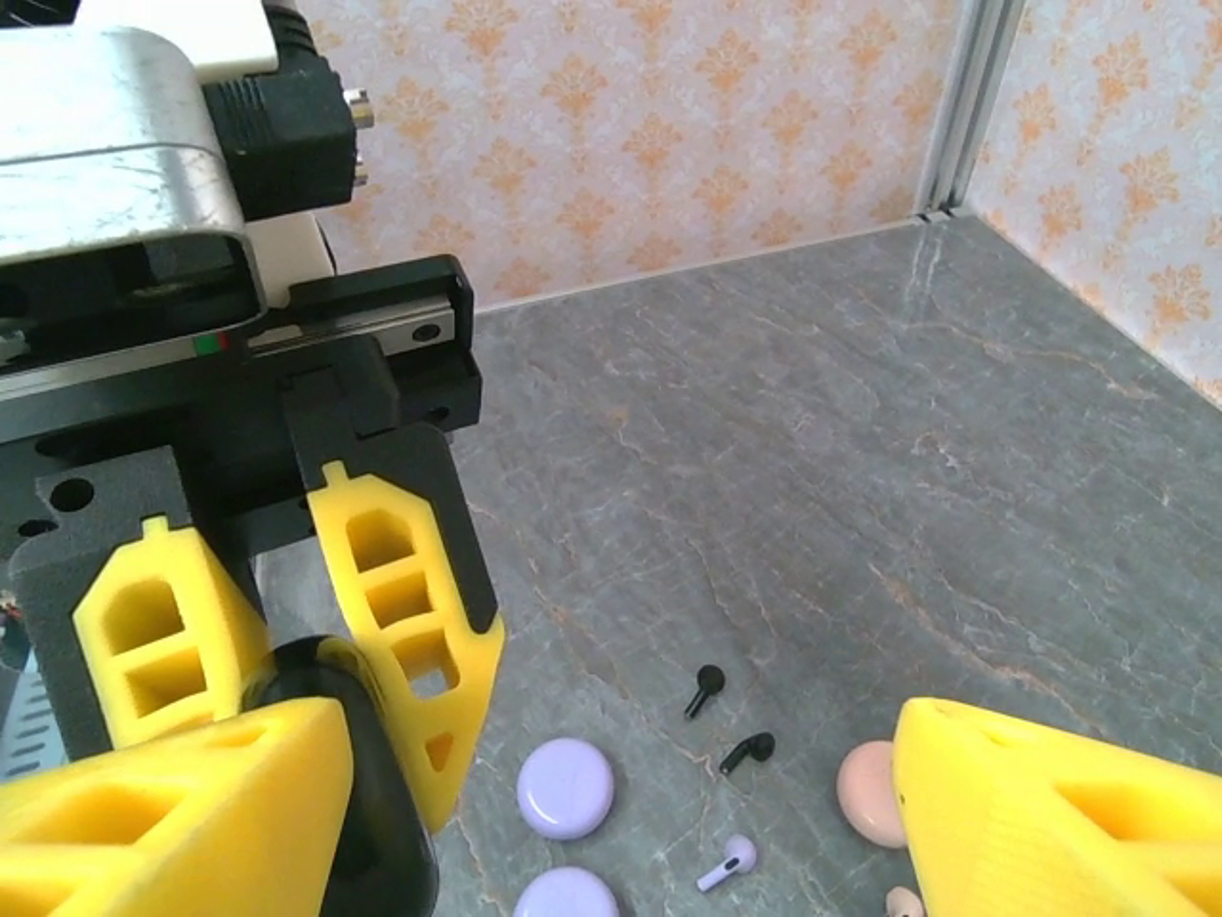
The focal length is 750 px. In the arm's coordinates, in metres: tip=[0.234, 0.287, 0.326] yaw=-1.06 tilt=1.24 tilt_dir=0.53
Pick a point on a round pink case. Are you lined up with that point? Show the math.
Round pink case: pixel (875, 793)
Going straight down, the gripper lands: below the image
Gap right in the image ≈ 0.113 m
Gap up in the image ≈ 0.097 m
Image right, in the arm's axes = (cos(yaw), sin(yaw)) = (cos(-1.06), sin(-1.06)) = (0.489, -0.872)
Image up, in the arm's axes = (-sin(yaw), cos(yaw)) = (0.872, 0.489)
Move = gap right × image right + gap up × image up = 0.113 × (0.489, -0.872) + 0.097 × (0.872, 0.489) = (0.140, -0.051) m
Goal = tip + move = (0.234, 0.287) + (0.140, -0.051) = (0.374, 0.236) m
Distance to move = √(0.140² + (-0.051)²) = 0.149 m
Lined up (within 0.02 m)? 0.149 ≥ 0.02, so no
